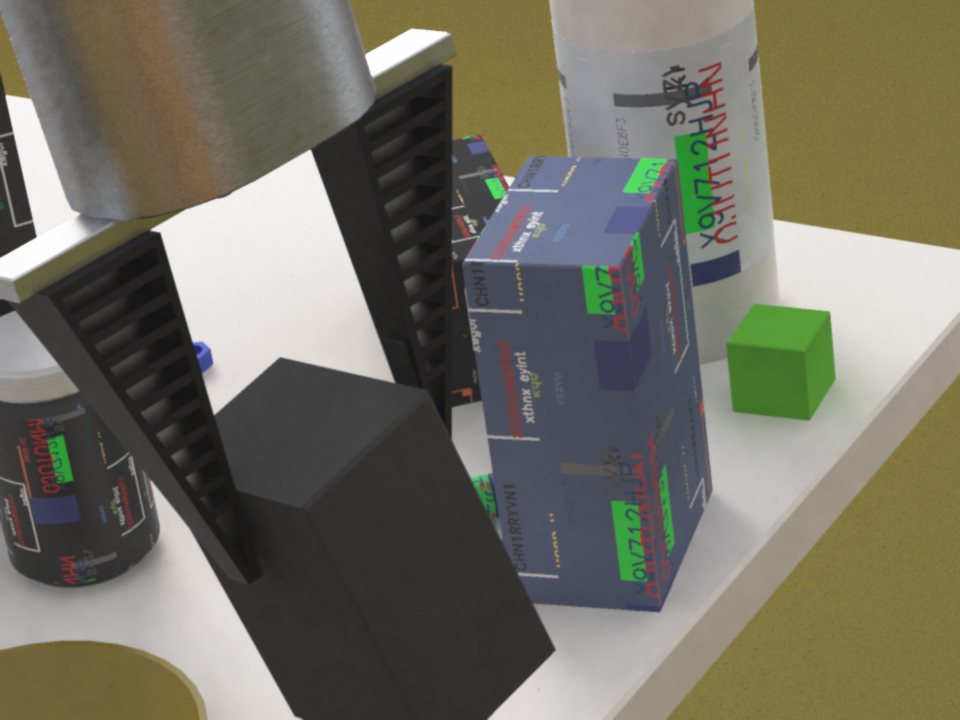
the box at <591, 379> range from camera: 3.9 ft
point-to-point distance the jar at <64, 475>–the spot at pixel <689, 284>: 0.9 ft
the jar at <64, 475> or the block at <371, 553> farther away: the jar
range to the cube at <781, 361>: 4.4 ft
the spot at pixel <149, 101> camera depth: 2.2 ft
